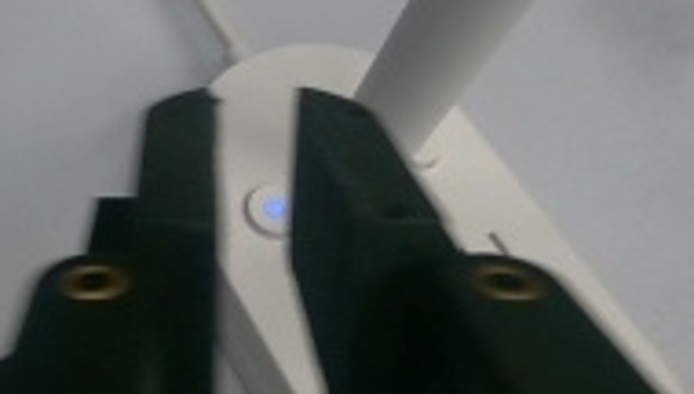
The surface at x=626, y=253 and the surface at x=356, y=206 sit about 9.2 inches from each other.
The camera depth at the surface at x=264, y=260 is 8.4 inches.
Between the surface at x=494, y=89 and the surface at x=494, y=122, the distance is 0.6 inches.
Along the camera's viewing axis, the surface at x=356, y=206 is 3.3 inches out.
The camera depth at the surface at x=626, y=253 is 11.7 inches.
The real-world distance between the surface at x=126, y=74 and the surface at x=38, y=56 is approximately 1.2 inches.
